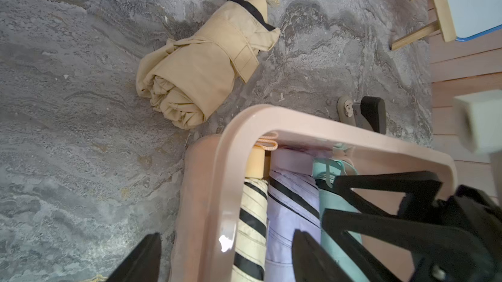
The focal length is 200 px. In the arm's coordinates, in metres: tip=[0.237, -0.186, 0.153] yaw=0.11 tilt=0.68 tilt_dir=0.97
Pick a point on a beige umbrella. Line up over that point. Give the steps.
Beige umbrella: pixel (186, 74)
Spot straight below the gripper: (227, 240)
Gap right in the image ≈ 0.005 m (as if seen from straight overhead; perspective puts the point's pixel left of the landing spot)
Gap up in the image ≈ 0.093 m
Image right, in the arm's axes = (cos(yaw), sin(yaw)) = (cos(0.11), sin(0.11)) = (0.994, 0.110)
Image up, in the arm's axes = (-sin(yaw), cos(yaw)) = (-0.110, 0.994)
Move = gap right · image right + gap up · image up = 0.005 · (0.994, 0.110) + 0.093 · (-0.110, 0.994) = (-0.005, 0.093) m
Target = tip + move = (0.237, -0.186) + (-0.005, 0.093) = (0.232, -0.093) m
Distance to move = √((-0.005)² + 0.093²) = 0.093 m
Already lined up (within 0.02 m)? 0.093 ≥ 0.02, so no
